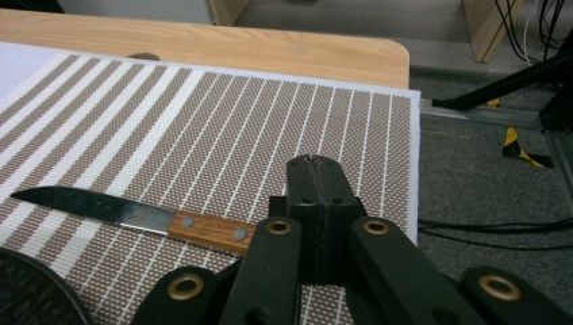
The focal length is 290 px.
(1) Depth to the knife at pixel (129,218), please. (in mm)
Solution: 152mm.
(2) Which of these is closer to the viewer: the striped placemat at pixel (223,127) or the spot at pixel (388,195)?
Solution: The spot at pixel (388,195).
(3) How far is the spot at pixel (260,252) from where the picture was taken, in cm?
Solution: 6.1cm.
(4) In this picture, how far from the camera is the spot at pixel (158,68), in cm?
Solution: 23.6cm.
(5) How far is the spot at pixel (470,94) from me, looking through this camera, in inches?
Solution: 38.0in.
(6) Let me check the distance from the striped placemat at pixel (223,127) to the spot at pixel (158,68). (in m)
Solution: 0.094m.
